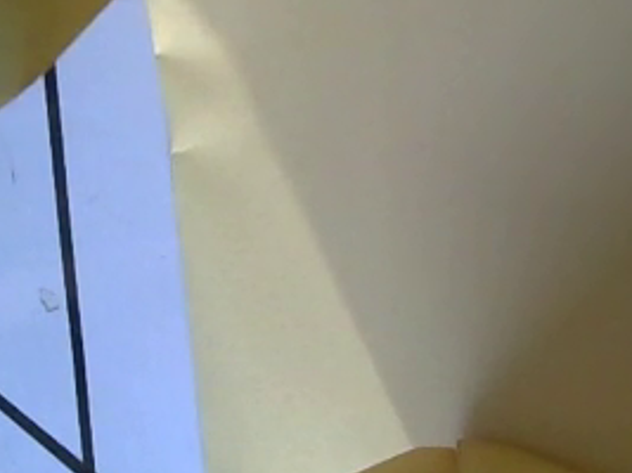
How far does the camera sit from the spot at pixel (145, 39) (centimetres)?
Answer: 11.9 cm
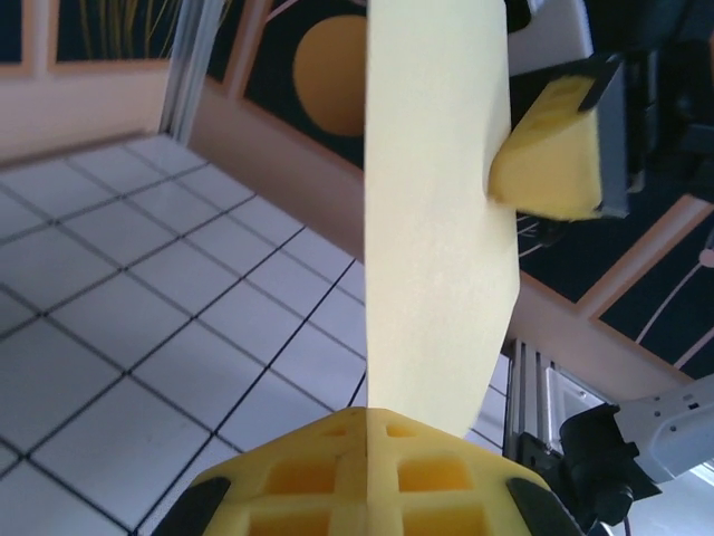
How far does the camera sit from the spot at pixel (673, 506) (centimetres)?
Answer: 61.1 cm
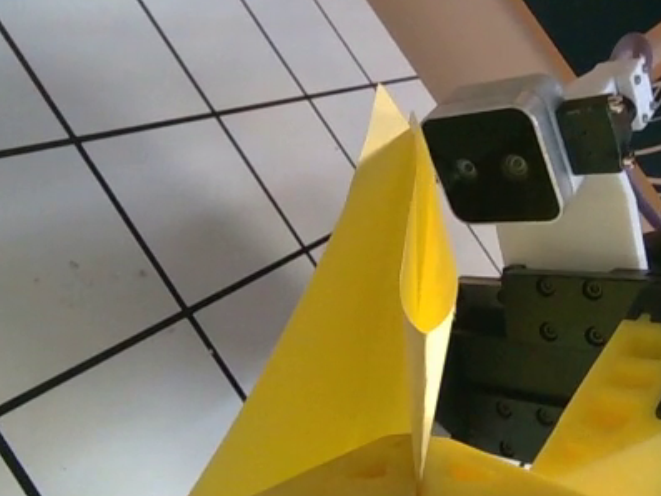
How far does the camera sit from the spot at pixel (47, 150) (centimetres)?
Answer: 31.9 cm
